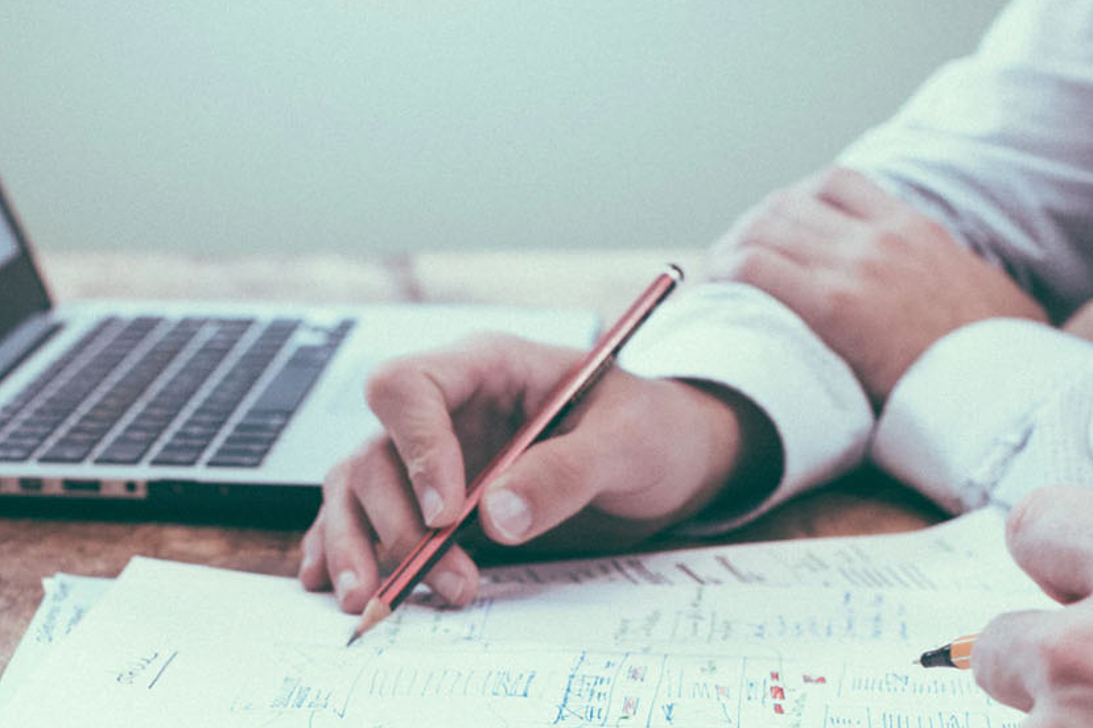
The depth of the notebook page at (x=547, y=685) is 45.2 centimetres.
Relative to the camera, the red pencil at (x=516, y=449) sits at a depth of 51.7 centimetres.
The depth of the spot at (x=691, y=503) is 56.3 centimetres.
The spot at (x=691, y=455) is at a depth of 55.7 centimetres.
The distance separating the spot at (x=132, y=516) and the notebook page at (x=547, y=685) is roughly 18.7 centimetres.
